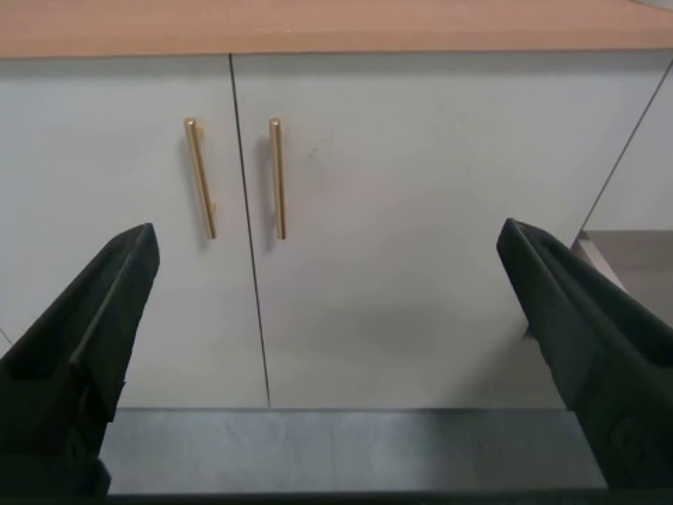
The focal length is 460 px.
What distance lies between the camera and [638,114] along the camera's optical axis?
47.9 cm

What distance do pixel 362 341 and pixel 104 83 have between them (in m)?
0.503

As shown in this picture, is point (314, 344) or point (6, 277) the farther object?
point (314, 344)

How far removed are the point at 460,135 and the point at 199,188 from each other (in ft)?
0.877

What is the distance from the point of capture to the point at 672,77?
45.3 cm

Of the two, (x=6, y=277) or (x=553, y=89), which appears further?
(x=6, y=277)

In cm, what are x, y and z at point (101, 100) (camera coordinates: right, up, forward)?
(-21.9, 14.2, 40.9)

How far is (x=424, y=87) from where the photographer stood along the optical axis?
0.433m

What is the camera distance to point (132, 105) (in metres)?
0.415

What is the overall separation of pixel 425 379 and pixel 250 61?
621 mm

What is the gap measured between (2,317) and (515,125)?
0.706m

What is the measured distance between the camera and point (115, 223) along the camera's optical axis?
0.512 metres

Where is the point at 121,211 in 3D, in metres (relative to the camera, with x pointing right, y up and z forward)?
(-0.245, 0.047, 0.501)

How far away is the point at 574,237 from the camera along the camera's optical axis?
23.51 inches

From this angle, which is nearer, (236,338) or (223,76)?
(223,76)

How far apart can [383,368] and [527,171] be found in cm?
41.1

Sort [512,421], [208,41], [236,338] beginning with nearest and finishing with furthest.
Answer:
[208,41], [236,338], [512,421]

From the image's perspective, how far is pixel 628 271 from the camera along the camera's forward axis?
2.693ft

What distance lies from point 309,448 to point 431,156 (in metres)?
0.680

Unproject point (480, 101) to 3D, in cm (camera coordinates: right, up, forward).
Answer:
(13.5, 14.4, 44.9)

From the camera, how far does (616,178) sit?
53.7cm

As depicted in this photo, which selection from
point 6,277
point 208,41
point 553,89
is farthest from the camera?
point 6,277

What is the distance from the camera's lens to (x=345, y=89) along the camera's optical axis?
42.6 cm
